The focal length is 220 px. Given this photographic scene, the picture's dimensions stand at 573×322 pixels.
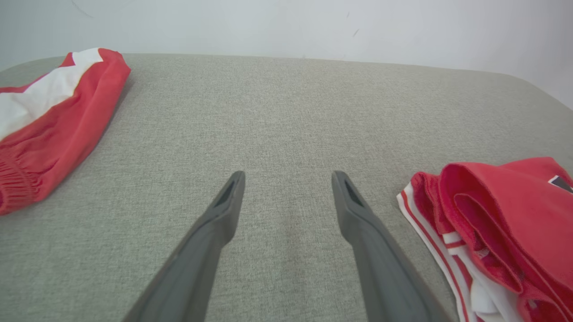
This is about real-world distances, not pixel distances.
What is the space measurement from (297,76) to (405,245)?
23.6 cm

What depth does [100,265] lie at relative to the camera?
13.0 cm

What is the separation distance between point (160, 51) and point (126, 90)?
284 millimetres

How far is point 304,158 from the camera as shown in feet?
0.650

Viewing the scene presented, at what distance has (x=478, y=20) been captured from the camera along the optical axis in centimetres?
53.7

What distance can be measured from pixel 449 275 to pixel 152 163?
0.241 metres

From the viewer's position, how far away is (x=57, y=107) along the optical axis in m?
0.187

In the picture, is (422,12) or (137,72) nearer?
(137,72)

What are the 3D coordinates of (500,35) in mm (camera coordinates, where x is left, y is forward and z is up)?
(-600, 577, 334)

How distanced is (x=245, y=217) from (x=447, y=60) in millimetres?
737

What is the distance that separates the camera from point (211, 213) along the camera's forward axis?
3.11 inches

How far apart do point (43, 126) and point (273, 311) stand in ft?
0.754

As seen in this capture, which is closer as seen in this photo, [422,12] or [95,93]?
[95,93]

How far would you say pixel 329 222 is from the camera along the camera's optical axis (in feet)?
0.534

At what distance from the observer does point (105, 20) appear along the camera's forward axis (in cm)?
40.8

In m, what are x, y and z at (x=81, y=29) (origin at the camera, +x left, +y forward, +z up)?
(0.402, 0.409, 0.248)

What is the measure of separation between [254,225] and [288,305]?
0.054 m

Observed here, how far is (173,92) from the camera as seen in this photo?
24.5 centimetres

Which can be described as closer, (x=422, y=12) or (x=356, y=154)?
(x=356, y=154)

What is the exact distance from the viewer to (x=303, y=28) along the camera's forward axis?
1.594 ft

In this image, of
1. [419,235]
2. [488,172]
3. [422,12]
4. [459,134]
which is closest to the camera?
[488,172]

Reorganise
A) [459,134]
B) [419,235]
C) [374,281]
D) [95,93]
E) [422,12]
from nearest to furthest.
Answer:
[374,281], [419,235], [95,93], [459,134], [422,12]

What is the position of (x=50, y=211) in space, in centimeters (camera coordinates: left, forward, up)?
(16.5, 14.6, -4.0)
